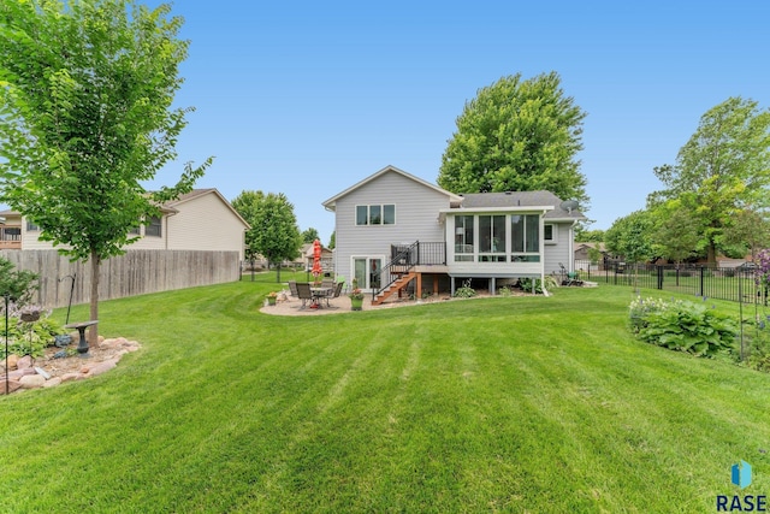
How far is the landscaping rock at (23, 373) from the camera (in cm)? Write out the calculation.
Opposite edges: (8, 378), (34, 369)
True span: about 41.4 cm
Span in pixels = sqrt((34 - 8)^2 + (378 - 369)^2) = 28 px
Focal length: about 300 px
Depth = focal length * true span / span in pixels = 300 * 41.4 / 28 = 443.6 cm
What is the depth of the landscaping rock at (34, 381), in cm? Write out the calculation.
Opposite edges: (18, 382), (46, 380)
True span: about 39.7 cm
Span in pixels = sqrt((46 - 18)^2 + (382 - 380)^2) = 28 px
Depth = focal length * true span / span in pixels = 300 * 39.7 / 28 = 425.4 cm
